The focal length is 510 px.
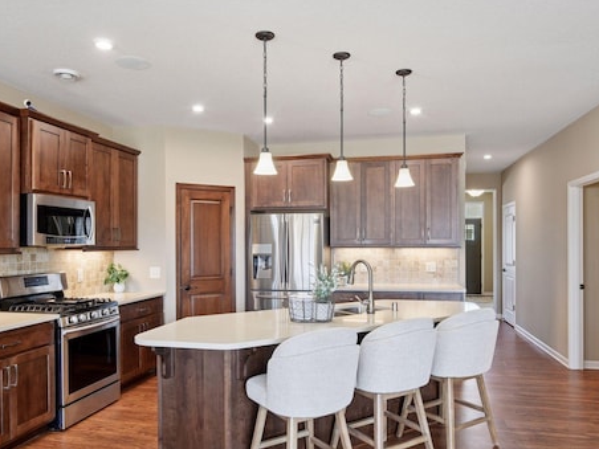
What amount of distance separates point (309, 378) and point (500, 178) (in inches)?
309

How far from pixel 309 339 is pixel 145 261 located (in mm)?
3616

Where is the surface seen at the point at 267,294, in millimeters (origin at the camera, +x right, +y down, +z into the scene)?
(-375, 808, 5791)

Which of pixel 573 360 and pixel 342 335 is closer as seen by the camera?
pixel 342 335

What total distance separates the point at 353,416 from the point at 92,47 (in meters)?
3.08

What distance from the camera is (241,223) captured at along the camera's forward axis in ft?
19.7

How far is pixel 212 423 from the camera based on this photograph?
2.83 metres

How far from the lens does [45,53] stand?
3.56 metres

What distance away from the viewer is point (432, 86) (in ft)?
14.2

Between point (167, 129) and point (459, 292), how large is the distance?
3.69 meters

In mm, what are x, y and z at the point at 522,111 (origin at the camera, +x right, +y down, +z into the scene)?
(2228, -1120, 5165)

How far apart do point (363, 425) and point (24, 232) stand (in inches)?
114

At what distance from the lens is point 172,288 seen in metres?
5.53

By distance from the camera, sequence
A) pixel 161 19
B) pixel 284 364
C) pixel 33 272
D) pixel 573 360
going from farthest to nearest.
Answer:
pixel 573 360
pixel 33 272
pixel 161 19
pixel 284 364

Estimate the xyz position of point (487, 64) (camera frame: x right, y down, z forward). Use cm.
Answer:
(137, -117, 380)

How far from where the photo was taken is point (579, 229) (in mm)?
5646

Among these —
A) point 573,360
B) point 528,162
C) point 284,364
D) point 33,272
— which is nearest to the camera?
point 284,364

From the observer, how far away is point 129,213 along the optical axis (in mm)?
5473

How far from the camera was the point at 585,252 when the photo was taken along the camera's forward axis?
5.72 meters

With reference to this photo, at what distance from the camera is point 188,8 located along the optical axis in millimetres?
2897

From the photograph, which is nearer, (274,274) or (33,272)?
(33,272)

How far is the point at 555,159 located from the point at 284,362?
5.14m

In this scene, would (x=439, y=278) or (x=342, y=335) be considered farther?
(x=439, y=278)
